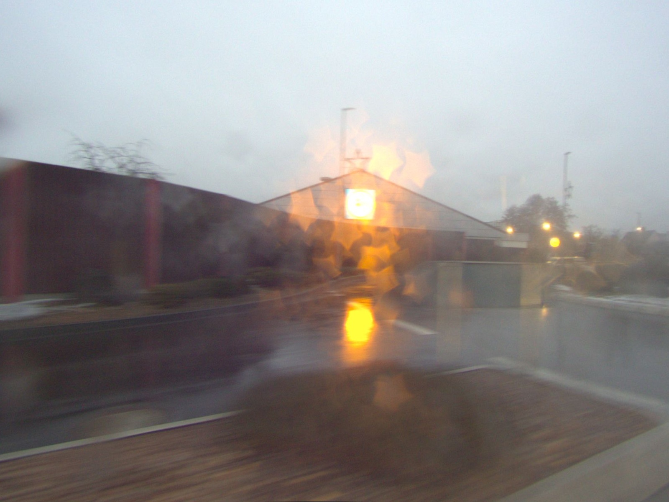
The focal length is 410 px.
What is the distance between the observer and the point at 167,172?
11.1m

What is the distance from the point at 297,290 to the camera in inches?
488

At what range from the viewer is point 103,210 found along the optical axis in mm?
9803

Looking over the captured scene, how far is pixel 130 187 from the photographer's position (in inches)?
404

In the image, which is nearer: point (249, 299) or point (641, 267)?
point (249, 299)

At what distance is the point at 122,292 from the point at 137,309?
1.07 meters

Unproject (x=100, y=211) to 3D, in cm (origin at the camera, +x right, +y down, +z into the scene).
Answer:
(-567, -92, 973)

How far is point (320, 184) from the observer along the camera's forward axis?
34.7m

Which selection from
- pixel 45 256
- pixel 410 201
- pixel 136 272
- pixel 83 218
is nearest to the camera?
pixel 45 256

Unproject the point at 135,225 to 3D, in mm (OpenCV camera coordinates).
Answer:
(-5128, -622, 10390)

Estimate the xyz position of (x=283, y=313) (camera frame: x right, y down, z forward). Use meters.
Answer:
(-1.83, 2.13, 14.55)

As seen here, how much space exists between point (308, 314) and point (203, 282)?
6.55 meters

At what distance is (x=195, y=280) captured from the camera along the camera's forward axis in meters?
10.4

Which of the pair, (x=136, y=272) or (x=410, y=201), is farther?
(x=410, y=201)

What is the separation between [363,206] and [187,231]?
25.7 m

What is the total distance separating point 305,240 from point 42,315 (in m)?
10.1

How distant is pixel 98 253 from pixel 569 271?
641 inches

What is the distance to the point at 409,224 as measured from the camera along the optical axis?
3542 centimetres

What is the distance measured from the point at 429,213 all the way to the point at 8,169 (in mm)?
30997

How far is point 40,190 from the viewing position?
8.81m

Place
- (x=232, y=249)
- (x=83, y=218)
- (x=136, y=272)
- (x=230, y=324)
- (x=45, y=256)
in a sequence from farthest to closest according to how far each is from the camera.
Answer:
(x=232, y=249)
(x=230, y=324)
(x=136, y=272)
(x=83, y=218)
(x=45, y=256)

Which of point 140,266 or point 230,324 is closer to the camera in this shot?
point 140,266

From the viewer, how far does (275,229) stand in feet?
60.2
